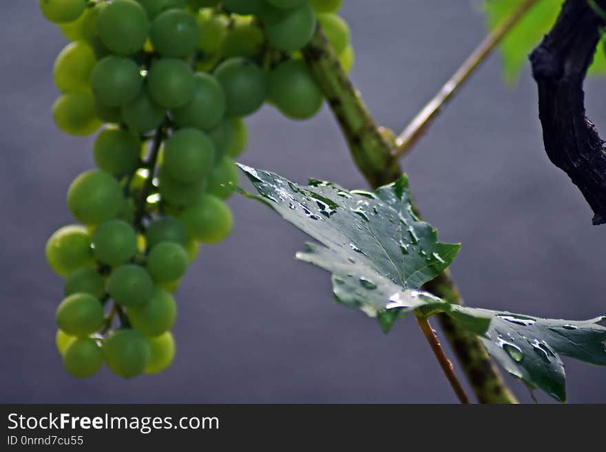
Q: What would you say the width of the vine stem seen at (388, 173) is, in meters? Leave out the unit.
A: 0.01
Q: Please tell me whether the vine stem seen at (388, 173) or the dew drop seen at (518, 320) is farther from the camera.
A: vine stem
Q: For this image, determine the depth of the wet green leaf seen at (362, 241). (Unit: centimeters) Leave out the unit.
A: 24
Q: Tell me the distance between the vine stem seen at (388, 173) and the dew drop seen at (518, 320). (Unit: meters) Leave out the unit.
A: 0.12
